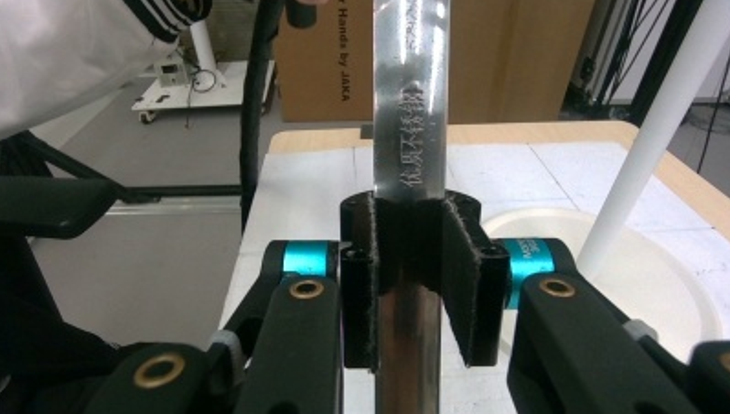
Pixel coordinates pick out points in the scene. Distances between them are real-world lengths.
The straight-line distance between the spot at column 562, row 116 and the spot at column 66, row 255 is 2.36 m.
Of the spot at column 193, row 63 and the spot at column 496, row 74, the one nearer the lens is the spot at column 496, row 74.
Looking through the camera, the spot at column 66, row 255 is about 1.37 m away.
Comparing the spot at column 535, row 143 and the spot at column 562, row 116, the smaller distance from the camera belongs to the spot at column 535, row 143.
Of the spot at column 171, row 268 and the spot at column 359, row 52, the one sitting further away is the spot at column 359, row 52.
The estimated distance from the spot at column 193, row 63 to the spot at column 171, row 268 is 1.65 m.
